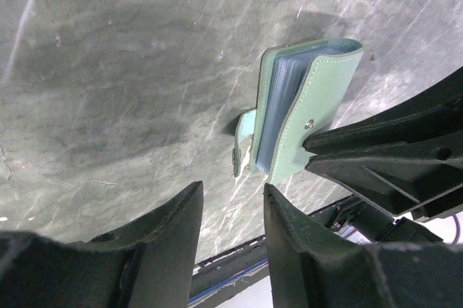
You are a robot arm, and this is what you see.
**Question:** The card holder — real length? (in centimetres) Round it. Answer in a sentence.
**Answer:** From one end to the other, the card holder is roughly 10 centimeters.

